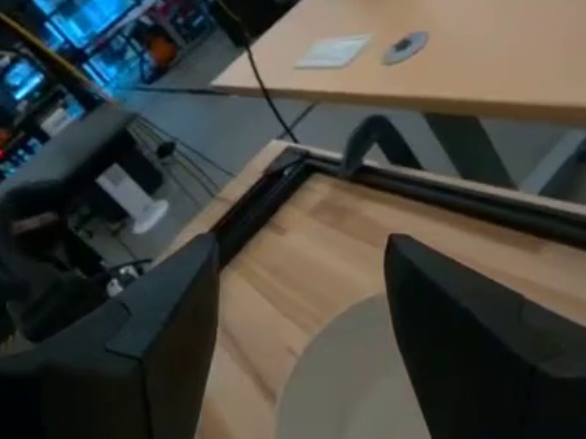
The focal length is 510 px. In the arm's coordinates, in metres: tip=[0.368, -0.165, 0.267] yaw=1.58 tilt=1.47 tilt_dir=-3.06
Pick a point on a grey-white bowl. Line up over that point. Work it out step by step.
Grey-white bowl: at (354, 370)
Where the gripper would land: below the image
Gap right in the image ≈ -0.099 m
Gap up in the image ≈ 0.186 m
Image right, in the arm's axes = (cos(yaw), sin(yaw)) = (cos(1.58), sin(1.58)) = (-0.009, 1.000)
Image up, in the arm's axes = (-sin(yaw), cos(yaw)) = (-1.000, -0.009)
Move = gap right × image right + gap up × image up = -0.099 × (-0.009, 1.000) + 0.186 × (-1.000, -0.009) = (-0.185, -0.101) m
New position = tip + move = (0.368, -0.165) + (-0.185, -0.101) = (0.183, -0.266) m
Length of the move = √((-0.185)² + (-0.101)²) = 0.211 m
Lined up to begin with (within 0.02 m)? 0.211 ≥ 0.02, so no
